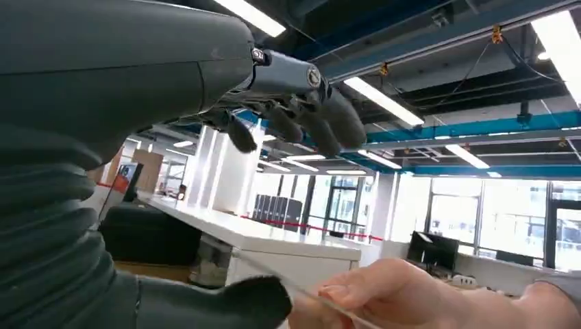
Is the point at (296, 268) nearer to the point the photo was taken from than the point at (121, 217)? yep
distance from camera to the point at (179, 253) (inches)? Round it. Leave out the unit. 25
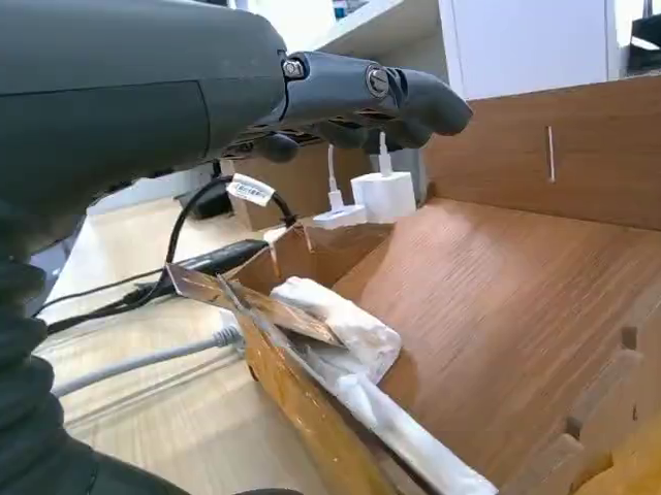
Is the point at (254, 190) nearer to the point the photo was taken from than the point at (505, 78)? yep
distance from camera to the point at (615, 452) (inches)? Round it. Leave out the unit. 4
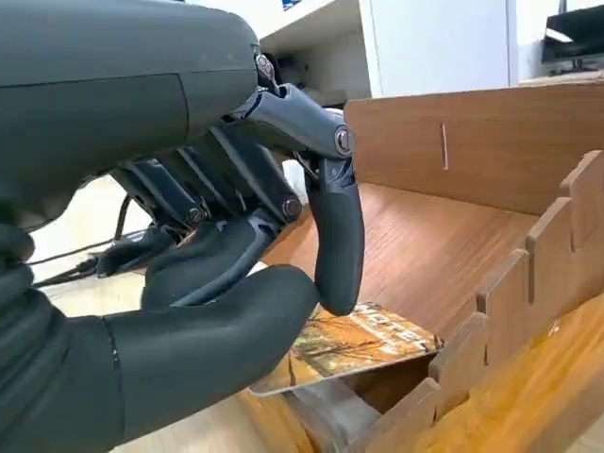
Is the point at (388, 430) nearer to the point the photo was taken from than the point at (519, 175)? yep
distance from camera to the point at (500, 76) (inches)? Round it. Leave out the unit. 17
